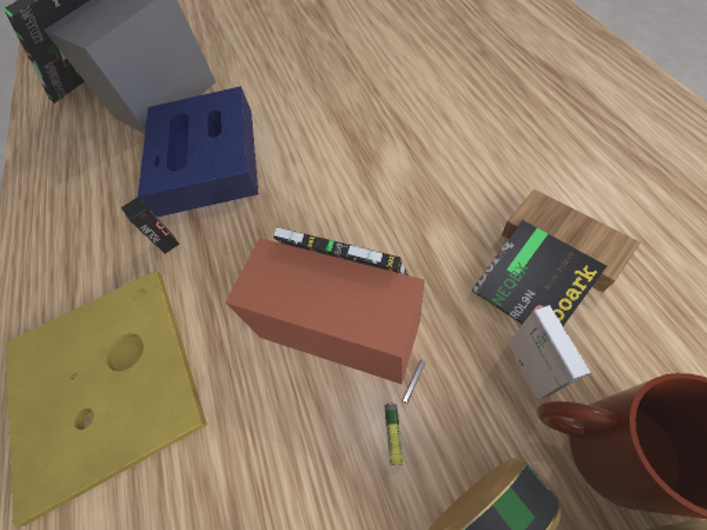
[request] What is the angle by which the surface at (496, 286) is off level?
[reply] about 19°
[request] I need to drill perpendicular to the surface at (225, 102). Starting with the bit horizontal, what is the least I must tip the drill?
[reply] about 90°
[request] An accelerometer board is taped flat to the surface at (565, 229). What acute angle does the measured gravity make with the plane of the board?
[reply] about 90°
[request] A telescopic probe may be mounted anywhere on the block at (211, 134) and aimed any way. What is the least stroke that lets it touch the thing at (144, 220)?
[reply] about 2.7 cm
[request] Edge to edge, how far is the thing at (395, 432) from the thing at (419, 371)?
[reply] about 0.6 cm
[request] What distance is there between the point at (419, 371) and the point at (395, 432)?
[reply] about 5.3 cm
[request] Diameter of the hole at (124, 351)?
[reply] about 3.6 cm
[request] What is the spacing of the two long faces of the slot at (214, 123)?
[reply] about 1.6 cm
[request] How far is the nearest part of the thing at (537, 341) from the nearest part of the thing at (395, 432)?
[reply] about 10.8 cm
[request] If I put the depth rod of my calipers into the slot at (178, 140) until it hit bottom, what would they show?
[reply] about 1.8 cm
